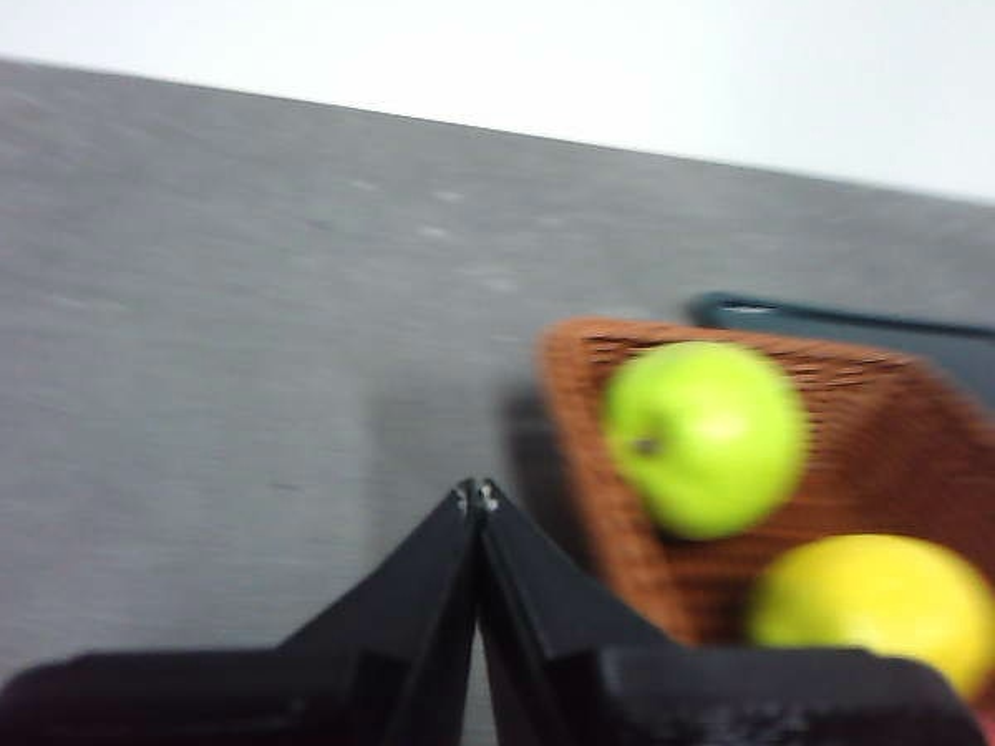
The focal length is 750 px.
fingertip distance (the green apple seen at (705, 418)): 14.1 cm
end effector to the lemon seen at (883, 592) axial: 6.6 cm
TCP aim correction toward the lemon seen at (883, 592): right: 11.7 cm, then down: 7.0 cm
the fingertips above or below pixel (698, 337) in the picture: below
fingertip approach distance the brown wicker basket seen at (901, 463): 18.3 cm
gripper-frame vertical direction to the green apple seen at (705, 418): down
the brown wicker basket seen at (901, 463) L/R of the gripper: right
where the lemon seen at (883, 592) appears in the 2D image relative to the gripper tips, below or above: below
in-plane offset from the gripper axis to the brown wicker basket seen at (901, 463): right: 18.8 cm, then down: 9.2 cm
